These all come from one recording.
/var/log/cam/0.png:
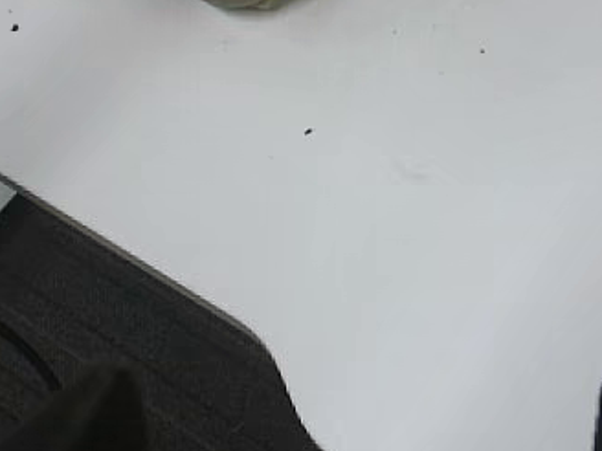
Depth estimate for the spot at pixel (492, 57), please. 15.0 inches
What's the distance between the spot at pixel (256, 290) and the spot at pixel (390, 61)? 4.6 inches
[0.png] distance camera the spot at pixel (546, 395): 12.5 inches
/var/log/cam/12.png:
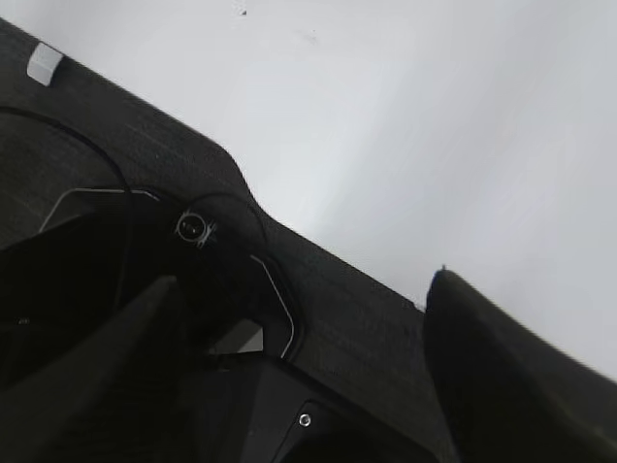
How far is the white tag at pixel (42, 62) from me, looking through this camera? 41.2 inches
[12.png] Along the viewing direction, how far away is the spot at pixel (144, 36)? 12.1 inches
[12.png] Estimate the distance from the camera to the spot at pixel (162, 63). 12.1 inches
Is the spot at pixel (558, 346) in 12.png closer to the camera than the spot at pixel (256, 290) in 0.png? yes
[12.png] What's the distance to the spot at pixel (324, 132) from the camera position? 11.9 inches
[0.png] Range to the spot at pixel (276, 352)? 13.2 inches
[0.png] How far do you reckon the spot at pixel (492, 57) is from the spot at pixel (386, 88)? 1.9 inches
